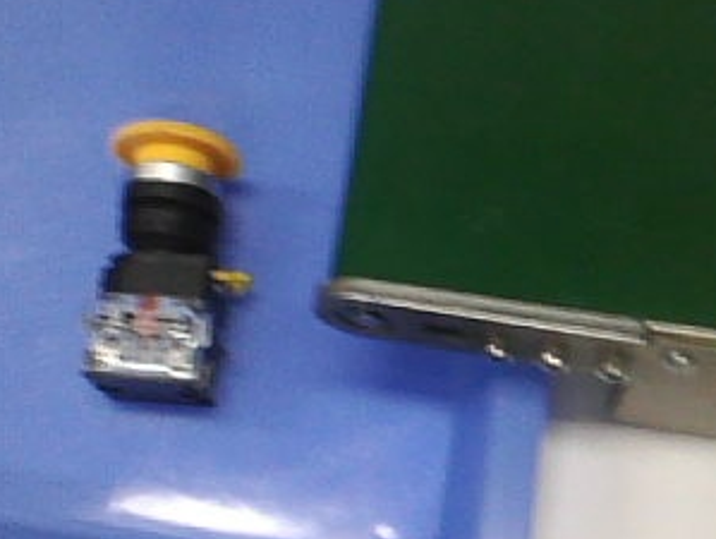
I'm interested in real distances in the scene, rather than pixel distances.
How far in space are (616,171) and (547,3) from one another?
0.053 metres

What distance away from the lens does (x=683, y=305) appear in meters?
0.283

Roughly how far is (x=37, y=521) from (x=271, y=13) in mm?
182

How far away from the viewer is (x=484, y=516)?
30.7 cm

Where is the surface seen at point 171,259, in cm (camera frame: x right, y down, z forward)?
(-5.3, -0.3, 33.5)

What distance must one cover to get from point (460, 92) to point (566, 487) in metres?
0.118

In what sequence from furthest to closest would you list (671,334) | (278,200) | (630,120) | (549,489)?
(278,200), (549,489), (630,120), (671,334)

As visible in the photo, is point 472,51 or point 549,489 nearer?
point 472,51

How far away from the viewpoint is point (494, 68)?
31.4cm

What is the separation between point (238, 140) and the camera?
38.4 centimetres

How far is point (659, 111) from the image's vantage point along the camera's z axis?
30.6cm

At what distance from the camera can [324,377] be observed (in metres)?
0.351

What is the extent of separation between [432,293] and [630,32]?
0.091 m

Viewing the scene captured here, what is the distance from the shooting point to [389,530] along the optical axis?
333mm

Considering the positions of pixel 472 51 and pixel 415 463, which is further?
pixel 415 463

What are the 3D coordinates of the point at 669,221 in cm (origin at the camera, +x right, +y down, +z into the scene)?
(7.7, -1.2, 29.3)

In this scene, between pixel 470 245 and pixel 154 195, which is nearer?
pixel 470 245

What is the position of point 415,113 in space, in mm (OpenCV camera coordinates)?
(15, -41, 310)

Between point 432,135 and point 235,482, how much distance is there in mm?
116

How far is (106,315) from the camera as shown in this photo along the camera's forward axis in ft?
1.090

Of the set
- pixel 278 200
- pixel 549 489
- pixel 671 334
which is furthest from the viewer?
pixel 278 200

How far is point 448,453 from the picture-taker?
0.340 meters

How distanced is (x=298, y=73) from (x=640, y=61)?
0.406ft
